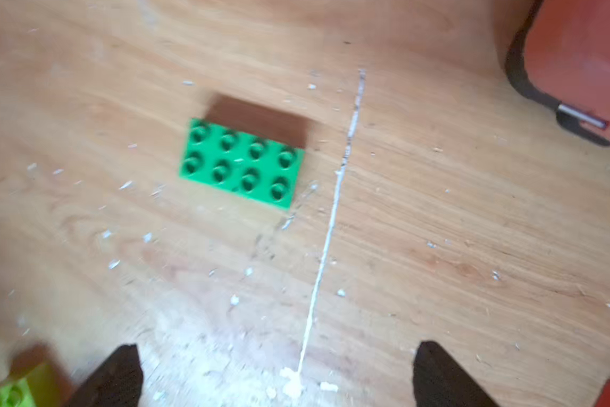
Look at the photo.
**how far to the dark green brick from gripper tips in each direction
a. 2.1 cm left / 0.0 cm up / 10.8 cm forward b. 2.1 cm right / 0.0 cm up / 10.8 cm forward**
a

